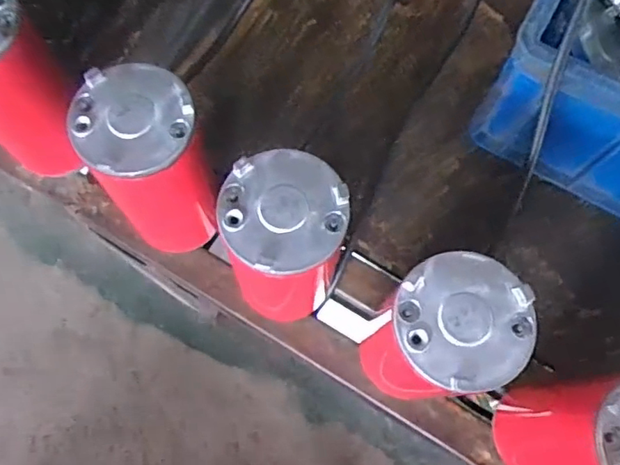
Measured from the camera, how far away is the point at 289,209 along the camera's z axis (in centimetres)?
31.7

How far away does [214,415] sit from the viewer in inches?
49.56

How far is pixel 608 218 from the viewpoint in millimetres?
499

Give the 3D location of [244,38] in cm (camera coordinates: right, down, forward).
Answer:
(-6.6, -19.5, 55.1)

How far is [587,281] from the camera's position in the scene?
487mm

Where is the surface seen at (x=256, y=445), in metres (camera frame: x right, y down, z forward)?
(-0.121, 0.478, 1.233)

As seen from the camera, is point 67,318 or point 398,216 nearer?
point 398,216

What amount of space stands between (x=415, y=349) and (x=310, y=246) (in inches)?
3.13

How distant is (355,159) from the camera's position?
50.8 cm

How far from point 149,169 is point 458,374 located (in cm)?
20.9

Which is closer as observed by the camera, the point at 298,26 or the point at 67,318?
the point at 298,26

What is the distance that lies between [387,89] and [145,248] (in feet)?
0.90

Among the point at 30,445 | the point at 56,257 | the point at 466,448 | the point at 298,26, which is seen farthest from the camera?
the point at 56,257

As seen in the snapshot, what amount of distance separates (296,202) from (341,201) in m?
0.03

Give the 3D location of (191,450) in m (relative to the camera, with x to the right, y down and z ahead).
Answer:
(-0.268, 0.489, 1.231)

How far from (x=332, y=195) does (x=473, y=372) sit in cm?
12.3

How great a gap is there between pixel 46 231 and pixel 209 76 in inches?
44.78

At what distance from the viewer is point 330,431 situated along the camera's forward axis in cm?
124.1

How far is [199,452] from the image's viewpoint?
1.23 metres

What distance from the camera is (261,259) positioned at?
301 mm

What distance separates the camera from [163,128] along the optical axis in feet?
1.09

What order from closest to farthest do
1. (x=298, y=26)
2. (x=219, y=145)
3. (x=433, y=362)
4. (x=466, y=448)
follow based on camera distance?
(x=433, y=362) < (x=466, y=448) < (x=219, y=145) < (x=298, y=26)

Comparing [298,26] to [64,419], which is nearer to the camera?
[298,26]
